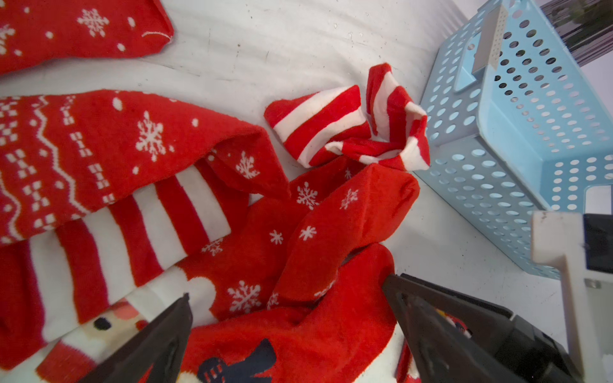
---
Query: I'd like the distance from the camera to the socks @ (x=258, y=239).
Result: Approx. 16.4 centimeters.
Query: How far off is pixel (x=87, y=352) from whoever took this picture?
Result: Approx. 11.5 centimeters.
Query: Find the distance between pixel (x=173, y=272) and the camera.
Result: Approx. 13.4 centimeters.
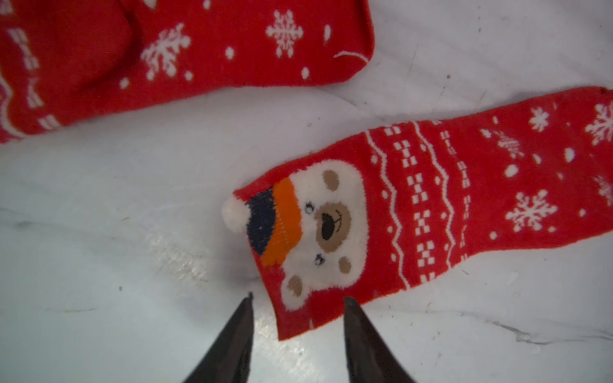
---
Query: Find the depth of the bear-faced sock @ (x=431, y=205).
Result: Approx. 10.5 centimeters.
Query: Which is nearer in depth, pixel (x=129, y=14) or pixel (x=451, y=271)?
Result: Pixel (x=129, y=14).
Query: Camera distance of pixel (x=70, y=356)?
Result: Approx. 9.5 centimeters.
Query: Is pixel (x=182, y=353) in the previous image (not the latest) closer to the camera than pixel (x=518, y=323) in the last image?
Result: Yes.
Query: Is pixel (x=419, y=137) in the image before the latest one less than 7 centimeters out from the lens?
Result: No.
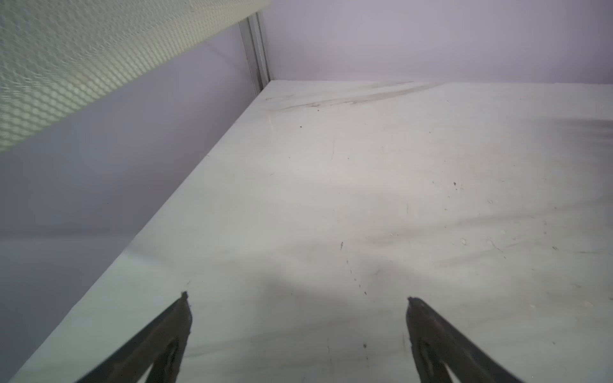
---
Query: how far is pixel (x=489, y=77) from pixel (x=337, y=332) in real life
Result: Approx. 42.5 centimeters.
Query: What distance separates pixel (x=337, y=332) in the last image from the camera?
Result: Approx. 14.3 centimeters.
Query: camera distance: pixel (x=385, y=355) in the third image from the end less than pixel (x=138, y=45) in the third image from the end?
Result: No.
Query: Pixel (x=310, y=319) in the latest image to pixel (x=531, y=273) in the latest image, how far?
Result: Approx. 15.8 centimeters.
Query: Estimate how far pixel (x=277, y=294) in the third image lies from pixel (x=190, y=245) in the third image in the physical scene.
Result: Approx. 9.9 centimeters.
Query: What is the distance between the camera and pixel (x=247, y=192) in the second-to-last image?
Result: Approx. 9.4 centimeters.
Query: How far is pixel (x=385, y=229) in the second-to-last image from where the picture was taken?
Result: Approx. 10.5 centimeters.
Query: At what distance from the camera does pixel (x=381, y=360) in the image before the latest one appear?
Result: Approx. 6.3 centimeters.
